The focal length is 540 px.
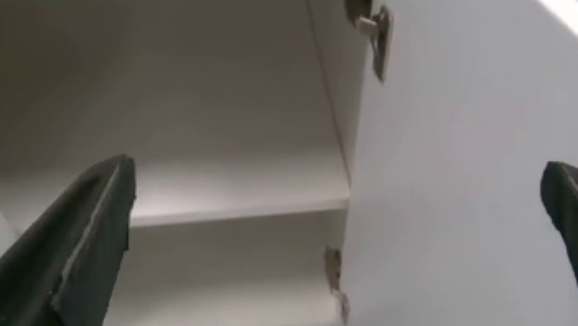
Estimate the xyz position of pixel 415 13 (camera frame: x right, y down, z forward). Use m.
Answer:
(0.086, -0.102, 0.372)

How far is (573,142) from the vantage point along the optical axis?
24.2cm

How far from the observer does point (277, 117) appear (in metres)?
0.71

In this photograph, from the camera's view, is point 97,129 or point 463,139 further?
point 97,129

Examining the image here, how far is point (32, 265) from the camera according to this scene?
91mm

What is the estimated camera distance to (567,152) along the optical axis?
0.25 metres

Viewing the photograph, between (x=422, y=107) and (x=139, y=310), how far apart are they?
23.92 inches

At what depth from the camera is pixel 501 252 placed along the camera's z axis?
1.061ft

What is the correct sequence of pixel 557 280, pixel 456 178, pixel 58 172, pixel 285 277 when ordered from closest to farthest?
pixel 557 280 → pixel 456 178 → pixel 58 172 → pixel 285 277

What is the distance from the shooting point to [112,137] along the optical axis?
68.4 cm

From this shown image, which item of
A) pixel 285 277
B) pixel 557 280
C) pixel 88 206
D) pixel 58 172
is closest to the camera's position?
pixel 88 206

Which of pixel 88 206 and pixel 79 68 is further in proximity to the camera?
pixel 79 68

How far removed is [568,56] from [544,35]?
0.061ft

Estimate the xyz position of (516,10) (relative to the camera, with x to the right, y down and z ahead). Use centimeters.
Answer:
(11.1, -7.5, 26.6)

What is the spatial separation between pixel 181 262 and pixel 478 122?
65.6 centimetres

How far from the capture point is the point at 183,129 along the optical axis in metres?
0.70

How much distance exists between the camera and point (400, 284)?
1.708 ft

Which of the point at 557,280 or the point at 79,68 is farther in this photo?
the point at 79,68

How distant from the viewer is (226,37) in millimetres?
817

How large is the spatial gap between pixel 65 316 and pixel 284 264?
2.637 ft

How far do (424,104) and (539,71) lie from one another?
0.13 m

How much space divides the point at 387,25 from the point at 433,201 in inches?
5.49

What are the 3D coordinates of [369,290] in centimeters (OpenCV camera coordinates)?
(9.4, 15.0, 63.0)
